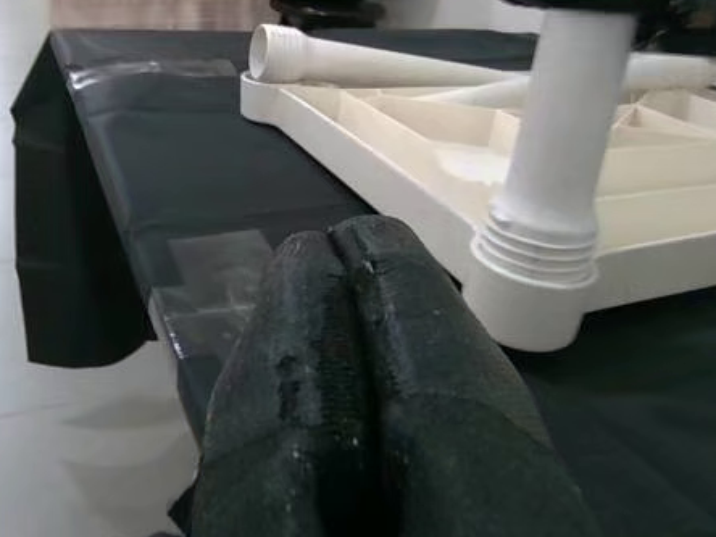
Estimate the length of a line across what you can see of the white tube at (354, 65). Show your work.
Real size ≈ 21.5 cm
Edges: (250, 51), (480, 84)
Size in the image = √((480 − 250)² + (84 − 51)²) = 232 px
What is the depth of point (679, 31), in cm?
26.1
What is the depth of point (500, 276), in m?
0.289
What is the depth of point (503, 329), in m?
0.296
